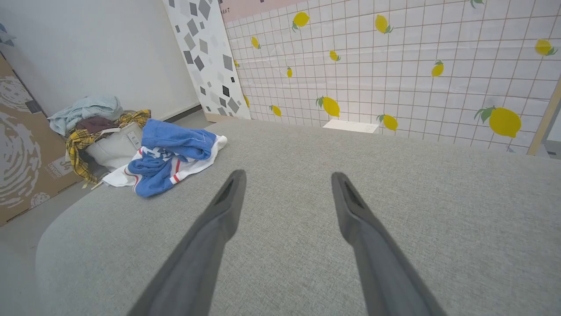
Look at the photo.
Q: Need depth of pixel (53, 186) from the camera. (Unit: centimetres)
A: Estimated at 121.4 cm.
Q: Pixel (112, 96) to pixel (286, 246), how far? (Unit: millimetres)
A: Looks like 1496 mm.
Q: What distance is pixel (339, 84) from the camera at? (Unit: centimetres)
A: 88.6 cm from the camera.
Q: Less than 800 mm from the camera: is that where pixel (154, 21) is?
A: no
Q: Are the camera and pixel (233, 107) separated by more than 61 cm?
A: yes
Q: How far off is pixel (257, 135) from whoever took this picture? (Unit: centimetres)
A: Maybe 47.3 cm.
